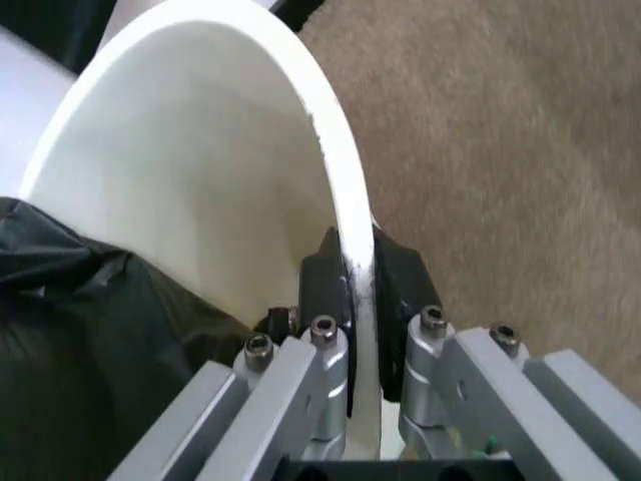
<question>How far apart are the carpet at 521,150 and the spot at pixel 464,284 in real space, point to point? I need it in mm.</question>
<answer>About 123 mm.</answer>
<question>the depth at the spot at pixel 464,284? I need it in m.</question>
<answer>About 0.351 m.</answer>
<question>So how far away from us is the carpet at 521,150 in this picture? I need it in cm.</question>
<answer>About 34.5 cm.</answer>
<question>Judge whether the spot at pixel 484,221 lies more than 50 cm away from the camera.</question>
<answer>Nope.</answer>
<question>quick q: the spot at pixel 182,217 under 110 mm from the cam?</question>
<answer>Nope.</answer>
